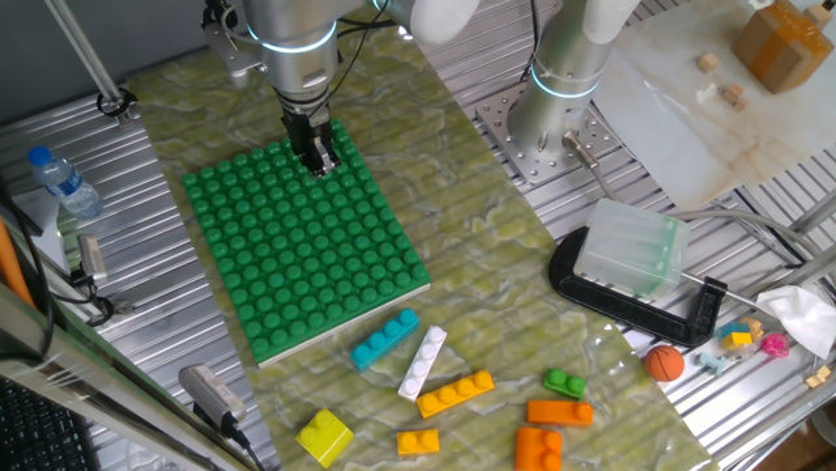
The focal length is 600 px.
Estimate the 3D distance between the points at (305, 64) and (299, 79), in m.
0.024
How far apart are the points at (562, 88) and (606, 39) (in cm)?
11.9
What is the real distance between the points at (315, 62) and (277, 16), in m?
0.082
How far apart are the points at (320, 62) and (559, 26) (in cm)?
45.8
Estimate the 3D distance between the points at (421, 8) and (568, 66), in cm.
47.6
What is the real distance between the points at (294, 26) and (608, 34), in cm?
54.6
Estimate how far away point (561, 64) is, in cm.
102.4
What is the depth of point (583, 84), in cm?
105.8
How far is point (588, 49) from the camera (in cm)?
98.0
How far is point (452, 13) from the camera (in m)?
0.635
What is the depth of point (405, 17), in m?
0.639
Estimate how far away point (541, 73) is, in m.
1.072
